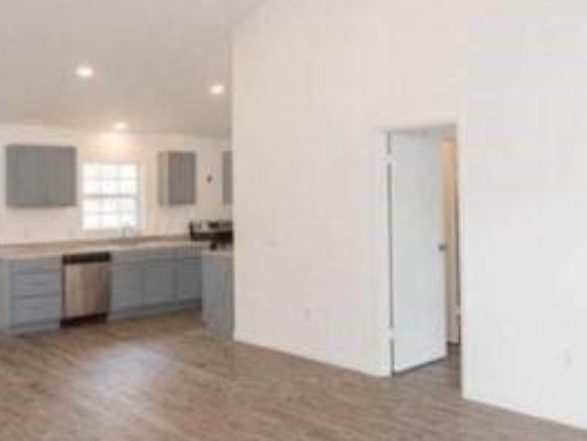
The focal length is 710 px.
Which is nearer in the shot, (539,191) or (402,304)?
(539,191)

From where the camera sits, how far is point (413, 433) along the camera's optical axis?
4319mm

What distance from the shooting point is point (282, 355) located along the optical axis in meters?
6.32

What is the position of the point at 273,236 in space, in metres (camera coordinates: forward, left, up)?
(6.49, 0.18, -0.14)

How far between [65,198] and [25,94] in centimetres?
158

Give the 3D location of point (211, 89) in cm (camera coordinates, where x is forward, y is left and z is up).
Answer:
(827, 96, 153)

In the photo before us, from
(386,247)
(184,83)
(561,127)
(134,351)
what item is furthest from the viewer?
(184,83)

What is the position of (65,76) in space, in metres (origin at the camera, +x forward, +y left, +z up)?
(7.13, 2.30, 1.45)

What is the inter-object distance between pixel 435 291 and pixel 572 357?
180 cm

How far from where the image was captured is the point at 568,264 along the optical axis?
4.37 metres

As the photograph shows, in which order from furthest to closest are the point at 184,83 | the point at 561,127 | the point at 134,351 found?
the point at 184,83, the point at 134,351, the point at 561,127

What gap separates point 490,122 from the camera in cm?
473

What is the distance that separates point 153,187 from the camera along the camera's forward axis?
9.62 m

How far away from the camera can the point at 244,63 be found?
6.74 m

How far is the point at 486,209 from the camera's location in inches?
188

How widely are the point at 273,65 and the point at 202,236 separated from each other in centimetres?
388

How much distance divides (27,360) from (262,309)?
7.16ft

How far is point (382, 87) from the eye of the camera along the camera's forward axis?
215 inches

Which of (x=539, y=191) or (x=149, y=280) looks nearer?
(x=539, y=191)

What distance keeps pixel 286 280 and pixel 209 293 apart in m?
1.65

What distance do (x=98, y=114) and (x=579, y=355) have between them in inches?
240

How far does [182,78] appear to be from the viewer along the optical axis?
307 inches

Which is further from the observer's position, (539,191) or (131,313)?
(131,313)
